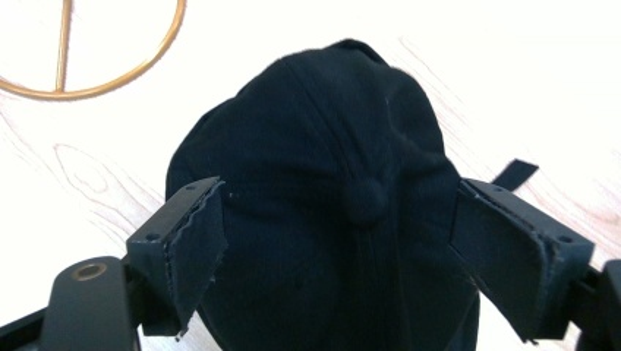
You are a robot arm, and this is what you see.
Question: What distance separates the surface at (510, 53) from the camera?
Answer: 25.2 centimeters

